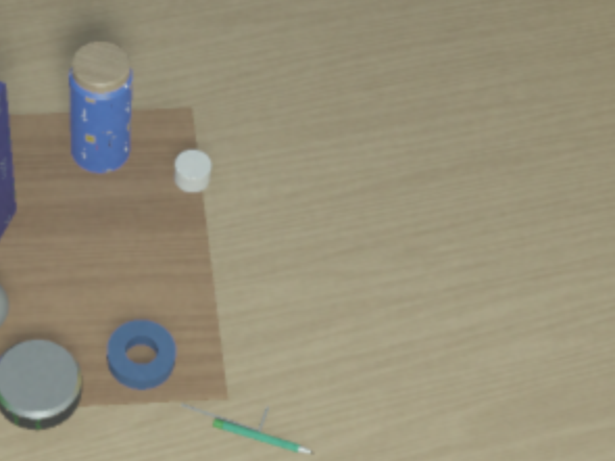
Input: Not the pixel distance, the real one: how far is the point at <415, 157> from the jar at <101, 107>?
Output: They're about 0.37 m apart.
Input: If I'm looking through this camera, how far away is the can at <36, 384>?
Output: Roughly 1.24 m from the viewpoint.
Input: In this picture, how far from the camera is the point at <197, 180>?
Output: 1.41 m from the camera.
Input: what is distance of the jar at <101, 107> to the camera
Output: Close to 1.33 m.
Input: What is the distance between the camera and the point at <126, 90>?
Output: About 1.33 m.
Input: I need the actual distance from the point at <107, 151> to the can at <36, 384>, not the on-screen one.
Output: Approximately 0.28 m.
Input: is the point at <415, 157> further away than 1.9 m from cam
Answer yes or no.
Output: no
